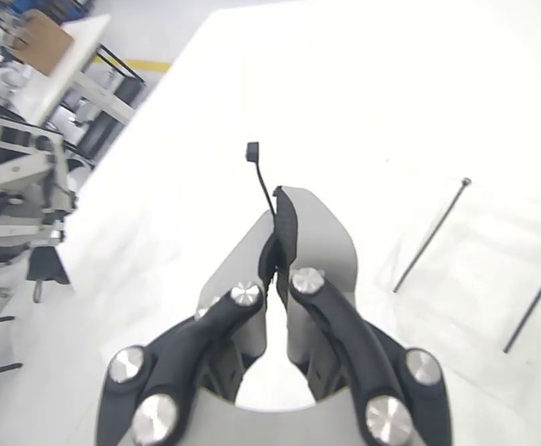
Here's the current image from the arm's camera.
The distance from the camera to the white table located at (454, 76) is 272 mm.
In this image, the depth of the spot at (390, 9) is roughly 352 mm.
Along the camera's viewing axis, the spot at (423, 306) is 220 mm out.
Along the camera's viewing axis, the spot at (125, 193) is 531 mm out.
